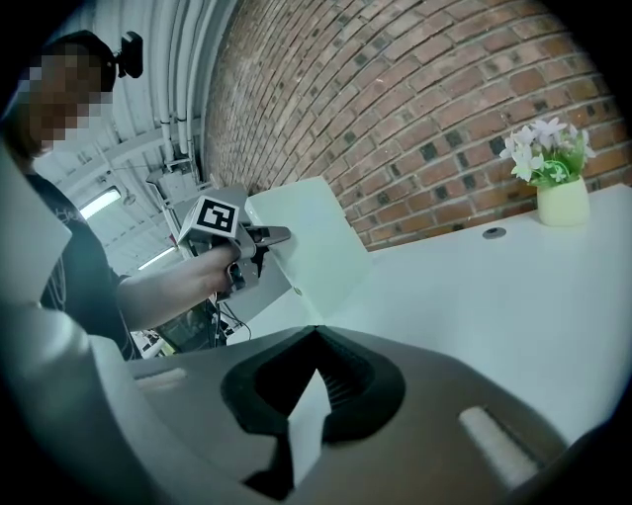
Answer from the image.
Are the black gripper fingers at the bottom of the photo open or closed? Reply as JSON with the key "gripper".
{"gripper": "closed"}
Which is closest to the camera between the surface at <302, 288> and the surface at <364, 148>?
The surface at <302, 288>.
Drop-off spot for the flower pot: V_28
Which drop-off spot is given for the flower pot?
The flower pot's drop-off spot is V_28.
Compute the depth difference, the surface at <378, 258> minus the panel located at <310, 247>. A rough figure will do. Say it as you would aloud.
One hundred fifty millimetres.
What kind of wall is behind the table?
A brick wall
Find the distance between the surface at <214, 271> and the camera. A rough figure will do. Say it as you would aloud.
One hundred ninety-nine millimetres.
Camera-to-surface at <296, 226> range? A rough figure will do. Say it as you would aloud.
Three hundred forty-two millimetres.
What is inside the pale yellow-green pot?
White flowers with green leaves
